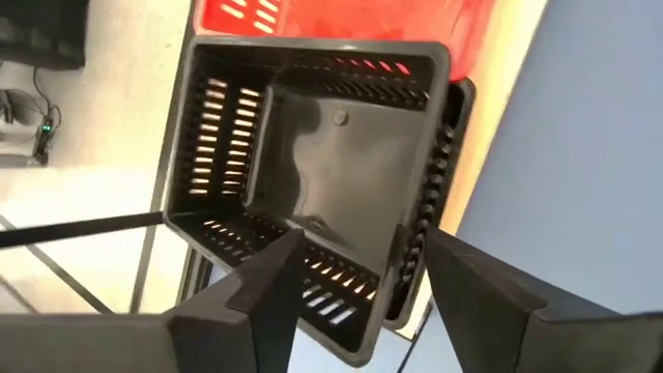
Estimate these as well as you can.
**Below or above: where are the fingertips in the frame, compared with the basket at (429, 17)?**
below

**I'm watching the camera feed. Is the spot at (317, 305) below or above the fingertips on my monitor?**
below

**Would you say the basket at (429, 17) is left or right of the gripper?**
right

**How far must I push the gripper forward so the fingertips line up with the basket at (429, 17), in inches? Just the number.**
5.2

